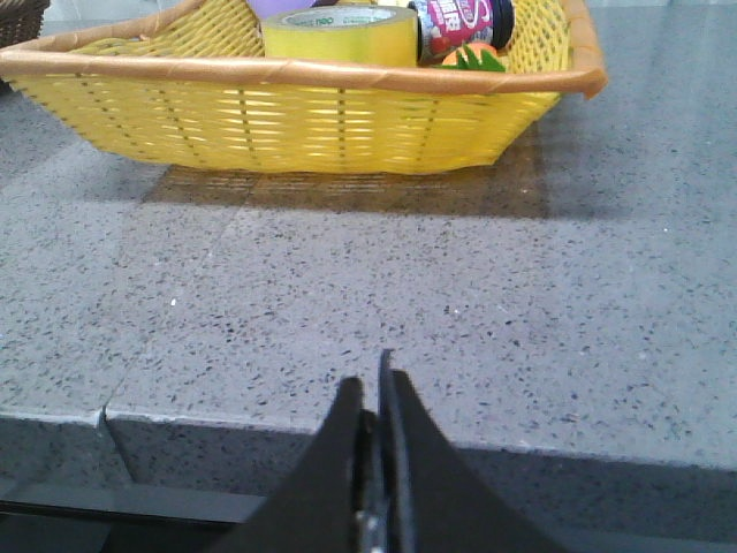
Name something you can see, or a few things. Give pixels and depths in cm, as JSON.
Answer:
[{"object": "yellow basket", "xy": [289, 110], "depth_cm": 26.5}, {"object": "tape", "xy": [340, 35], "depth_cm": 36.4}, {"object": "dark jar", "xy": [461, 23], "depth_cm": 44.9}]

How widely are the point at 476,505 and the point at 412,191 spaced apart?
0.249m

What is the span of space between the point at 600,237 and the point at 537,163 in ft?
0.270

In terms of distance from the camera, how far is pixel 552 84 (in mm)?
236

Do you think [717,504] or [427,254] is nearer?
[717,504]

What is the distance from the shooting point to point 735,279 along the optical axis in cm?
23.2

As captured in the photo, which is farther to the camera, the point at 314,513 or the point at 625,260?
the point at 625,260

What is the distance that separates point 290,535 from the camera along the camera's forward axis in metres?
0.065

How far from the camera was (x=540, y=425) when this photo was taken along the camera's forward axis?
0.177m

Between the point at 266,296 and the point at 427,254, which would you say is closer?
the point at 266,296

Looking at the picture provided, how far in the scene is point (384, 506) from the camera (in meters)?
0.103

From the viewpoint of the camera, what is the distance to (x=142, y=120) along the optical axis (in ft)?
0.940

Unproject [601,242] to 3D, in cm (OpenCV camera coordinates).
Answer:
(10.7, -0.9, 25.9)

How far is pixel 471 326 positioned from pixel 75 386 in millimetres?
144

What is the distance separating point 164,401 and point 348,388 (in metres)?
0.111

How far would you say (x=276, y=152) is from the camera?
294 mm

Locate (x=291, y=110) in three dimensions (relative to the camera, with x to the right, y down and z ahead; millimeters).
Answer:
(-34, -71, 265)

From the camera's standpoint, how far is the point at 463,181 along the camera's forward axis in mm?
316
